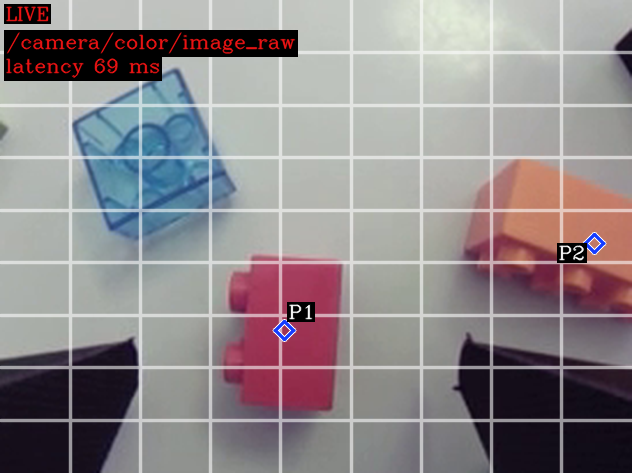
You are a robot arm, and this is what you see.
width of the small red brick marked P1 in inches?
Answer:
About 0.8 in.
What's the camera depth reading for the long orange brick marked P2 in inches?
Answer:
Roughly 4.1 in.
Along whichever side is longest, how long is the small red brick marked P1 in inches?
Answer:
Maybe 1.2 in.
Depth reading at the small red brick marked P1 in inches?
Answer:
The small red brick marked P1 sits about 4.1 in away.
